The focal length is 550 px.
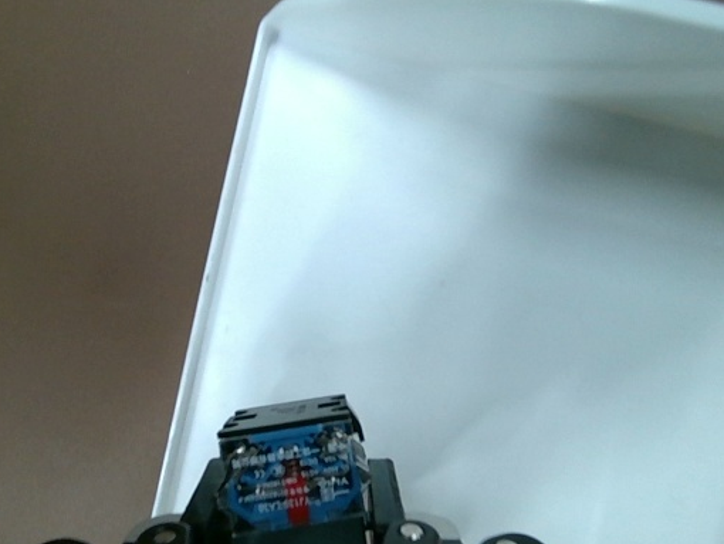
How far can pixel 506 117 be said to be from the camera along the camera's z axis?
0.673ft

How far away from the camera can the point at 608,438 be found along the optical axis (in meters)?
0.211

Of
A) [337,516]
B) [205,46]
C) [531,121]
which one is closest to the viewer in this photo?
[337,516]

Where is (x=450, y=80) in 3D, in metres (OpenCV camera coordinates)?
(0.032, -0.070, 0.204)

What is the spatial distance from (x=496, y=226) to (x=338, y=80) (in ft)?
0.258

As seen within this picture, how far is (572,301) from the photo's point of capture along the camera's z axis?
20.9 cm

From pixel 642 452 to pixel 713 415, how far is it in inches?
1.19

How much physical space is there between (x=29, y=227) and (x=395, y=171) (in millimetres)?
310

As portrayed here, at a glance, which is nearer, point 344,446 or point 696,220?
point 344,446

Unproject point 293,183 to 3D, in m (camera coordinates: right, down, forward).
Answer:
(-0.025, -0.032, 0.201)

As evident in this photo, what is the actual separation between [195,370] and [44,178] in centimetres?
26.7

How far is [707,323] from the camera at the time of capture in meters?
0.212

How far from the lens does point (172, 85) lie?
1.245 feet

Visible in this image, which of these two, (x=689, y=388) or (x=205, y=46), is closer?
(x=689, y=388)

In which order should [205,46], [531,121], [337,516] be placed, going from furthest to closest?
[205,46] > [531,121] > [337,516]

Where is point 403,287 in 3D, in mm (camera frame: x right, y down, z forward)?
(15, 6, 205)

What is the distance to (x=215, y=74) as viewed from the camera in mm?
379

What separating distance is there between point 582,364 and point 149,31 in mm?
349

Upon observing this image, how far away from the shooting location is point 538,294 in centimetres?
20.8

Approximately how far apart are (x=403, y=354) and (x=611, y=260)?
85 mm

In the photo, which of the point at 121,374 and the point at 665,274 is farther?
the point at 121,374

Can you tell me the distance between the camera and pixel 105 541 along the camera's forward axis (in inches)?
15.61

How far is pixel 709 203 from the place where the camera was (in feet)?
0.699
